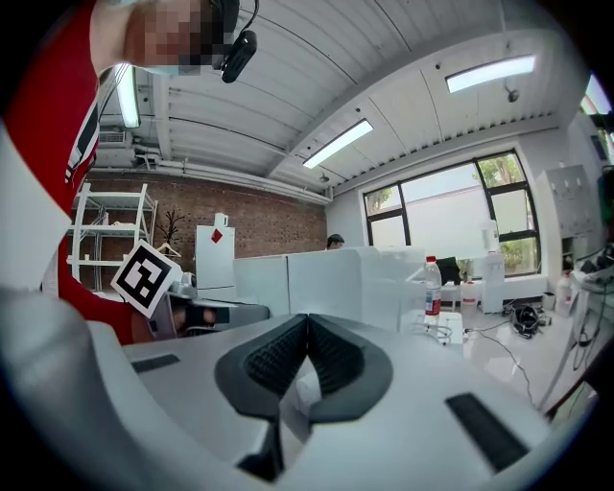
Taking the spot at pixel [327, 292] as the reference, how far behind it is the spot at pixel [313, 204] in depth? I need it in meters. Tell me briefly. Answer: Close to 3.49 m.
Find which of the spot at pixel [314, 224] and the spot at pixel [262, 116] lies farther from the camera. Answer in a sentence. Answer: The spot at pixel [314, 224] is further away.
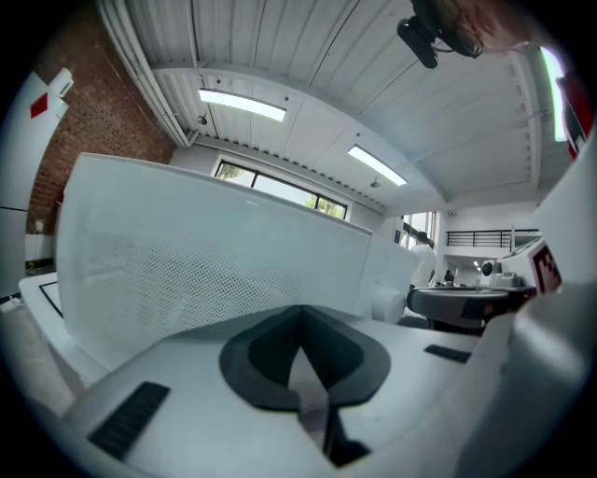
Find which of the spot at pixel [310, 110] and the spot at pixel [408, 197] lies farther from the camera. Answer in a sentence. Answer: The spot at pixel [408, 197] is further away.
